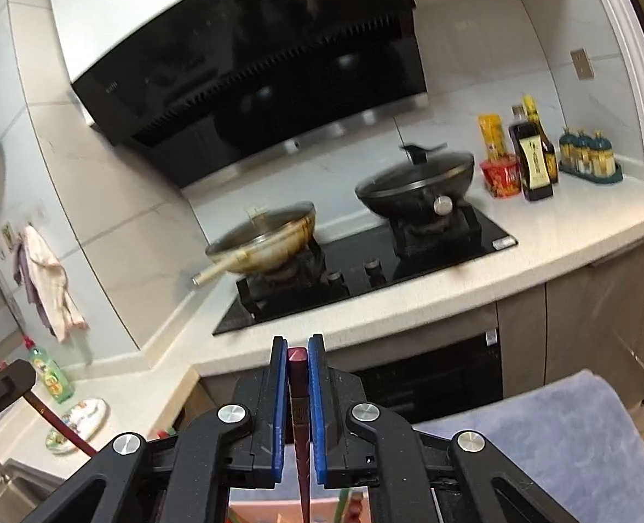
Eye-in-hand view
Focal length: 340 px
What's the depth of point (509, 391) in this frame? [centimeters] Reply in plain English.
Point (509, 391) is at a depth of 69.7 cm.
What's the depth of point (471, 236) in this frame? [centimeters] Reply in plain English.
Point (471, 236) is at a depth of 76.0 cm.
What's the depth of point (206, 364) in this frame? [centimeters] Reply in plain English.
Point (206, 364) is at a depth of 71.4 cm.
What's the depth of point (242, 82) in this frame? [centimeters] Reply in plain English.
Point (242, 82) is at a depth of 81.6 cm.
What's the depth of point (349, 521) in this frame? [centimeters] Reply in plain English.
Point (349, 521) is at a depth of 15.4 cm.
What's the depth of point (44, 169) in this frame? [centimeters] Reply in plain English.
Point (44, 169) is at a depth of 58.0 cm.
